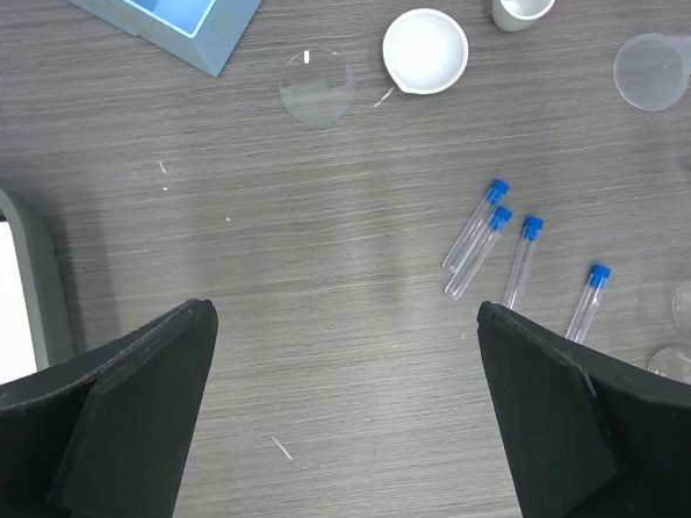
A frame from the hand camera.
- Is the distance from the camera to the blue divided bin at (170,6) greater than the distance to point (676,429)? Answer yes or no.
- yes
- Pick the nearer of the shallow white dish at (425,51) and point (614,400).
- Point (614,400) sits closer.
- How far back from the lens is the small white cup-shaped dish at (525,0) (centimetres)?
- Its depth is about 34.4 cm.
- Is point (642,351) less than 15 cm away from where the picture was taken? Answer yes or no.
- no
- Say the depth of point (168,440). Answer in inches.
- Depth: 4.5 in.
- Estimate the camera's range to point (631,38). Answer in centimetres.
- The depth is 36.7 cm.
